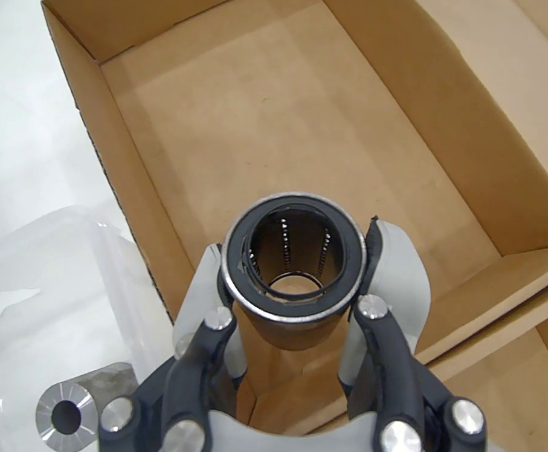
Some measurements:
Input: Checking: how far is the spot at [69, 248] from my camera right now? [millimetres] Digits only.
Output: 149
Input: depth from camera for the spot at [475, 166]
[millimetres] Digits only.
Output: 179
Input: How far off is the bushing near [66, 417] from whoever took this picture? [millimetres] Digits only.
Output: 154
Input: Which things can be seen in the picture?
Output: There are gripper fingers, a hollow cylindrical part with a dark rim, cardboard boxes, a clear plastic container and a grey metal cylinder with a hole, on a white surface.
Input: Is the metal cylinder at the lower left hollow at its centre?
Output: Yes, it has a round hole in the middle of its end face.
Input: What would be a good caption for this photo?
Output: A robot gripper holds a hollow cylindrical metal part over an open cardboard box.
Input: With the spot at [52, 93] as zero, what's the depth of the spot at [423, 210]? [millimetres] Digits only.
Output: -69
